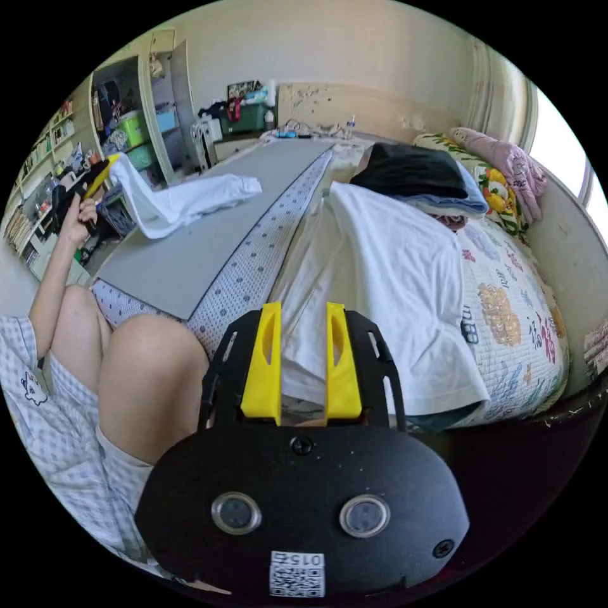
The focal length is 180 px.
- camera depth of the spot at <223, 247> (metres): 0.425
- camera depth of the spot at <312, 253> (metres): 0.357
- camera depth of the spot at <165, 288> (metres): 0.359
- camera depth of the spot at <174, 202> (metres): 0.589
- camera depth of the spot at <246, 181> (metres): 0.655
